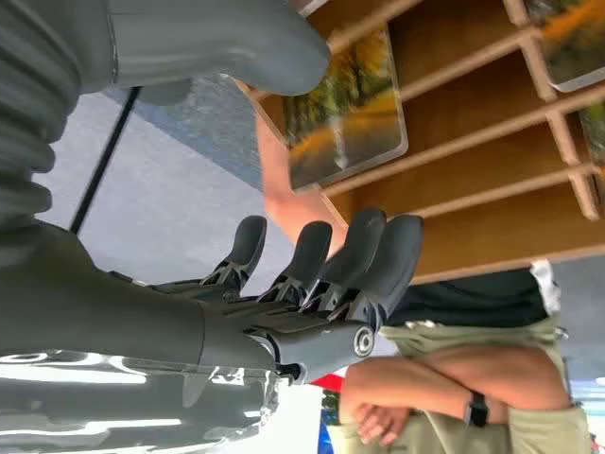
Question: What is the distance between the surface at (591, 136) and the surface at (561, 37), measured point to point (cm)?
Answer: 3.9 cm

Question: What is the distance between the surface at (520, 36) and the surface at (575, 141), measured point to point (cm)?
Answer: 4.5 cm

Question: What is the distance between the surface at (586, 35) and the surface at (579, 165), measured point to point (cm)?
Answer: 4.3 cm

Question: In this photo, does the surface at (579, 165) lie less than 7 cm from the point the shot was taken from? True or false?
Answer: False

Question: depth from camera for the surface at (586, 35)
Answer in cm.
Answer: 10.2 cm

